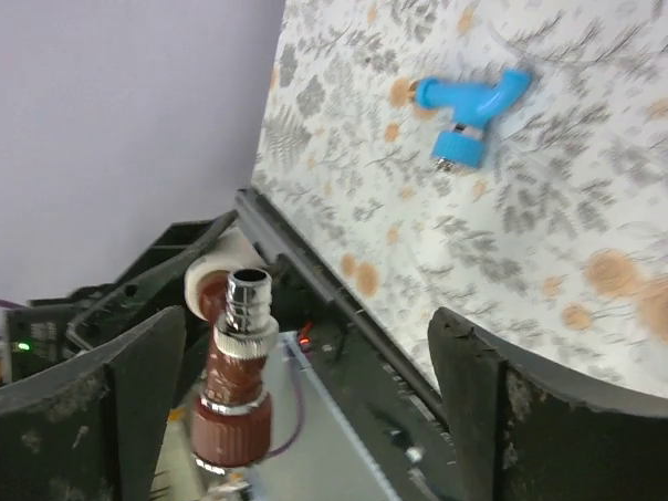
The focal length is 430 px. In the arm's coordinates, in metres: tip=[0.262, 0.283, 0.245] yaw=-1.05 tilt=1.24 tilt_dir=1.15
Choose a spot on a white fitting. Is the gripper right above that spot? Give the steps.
White fitting: at (233, 253)
Where the gripper would land: (625, 290)
Error right in the picture ≈ -0.123 m
Error up in the picture ≈ 0.025 m
Picture right, in the arm's axes = (cos(yaw), sin(yaw)) = (cos(-1.05), sin(-1.05)) = (0.498, -0.867)
Picture up, in the arm's axes = (-sin(yaw), cos(yaw)) = (0.867, 0.498)
Move = error right * picture right + error up * picture up = -0.123 * (0.498, -0.867) + 0.025 * (0.867, 0.498) = (-0.040, 0.119) m
Target = tip + move = (0.262, 0.283) + (-0.040, 0.119) = (0.222, 0.402) m
Distance to move = sqrt((-0.040)^2 + 0.119^2) = 0.126 m
Lined up (within 0.02 m)? 0.126 >= 0.02, so no
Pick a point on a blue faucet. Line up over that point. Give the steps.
Blue faucet: at (477, 102)
Where the gripper would land: (625, 290)
Error right in the picture ≈ -0.089 m
Error up in the picture ≈ 0.141 m
Picture right, in the arm's axes = (cos(yaw), sin(yaw)) = (cos(-1.05), sin(-1.05)) = (0.498, -0.867)
Picture up, in the arm's axes = (-sin(yaw), cos(yaw)) = (0.867, 0.498)
Move = error right * picture right + error up * picture up = -0.089 * (0.498, -0.867) + 0.141 * (0.867, 0.498) = (0.078, 0.147) m
Target = tip + move = (0.262, 0.283) + (0.078, 0.147) = (0.340, 0.430) m
Distance to move = sqrt(0.078^2 + 0.147^2) = 0.166 m
Lined up already (within 0.02 m)? 0.166 >= 0.02, so no
